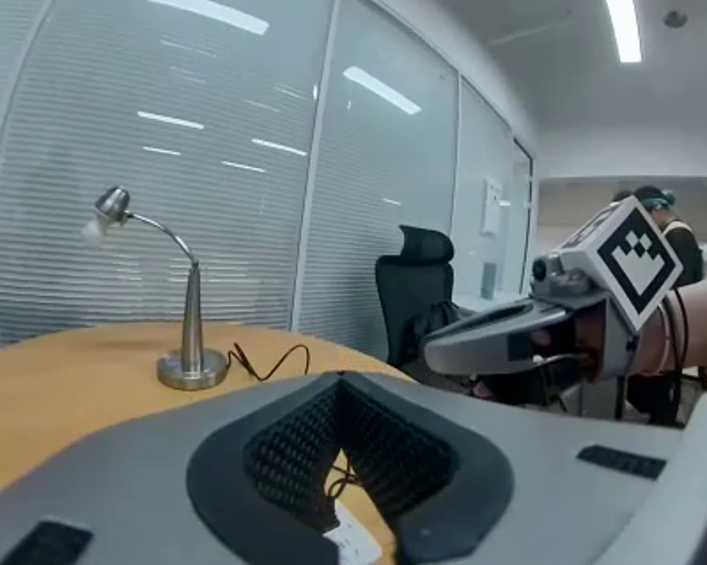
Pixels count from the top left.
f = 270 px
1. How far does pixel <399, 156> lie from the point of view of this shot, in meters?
1.292 m
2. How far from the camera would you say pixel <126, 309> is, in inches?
27.2 in
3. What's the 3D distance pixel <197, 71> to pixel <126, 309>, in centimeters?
82.6 cm
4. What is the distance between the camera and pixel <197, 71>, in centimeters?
64.0 cm
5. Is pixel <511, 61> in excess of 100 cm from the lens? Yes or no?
yes
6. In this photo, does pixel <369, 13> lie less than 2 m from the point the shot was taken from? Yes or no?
yes
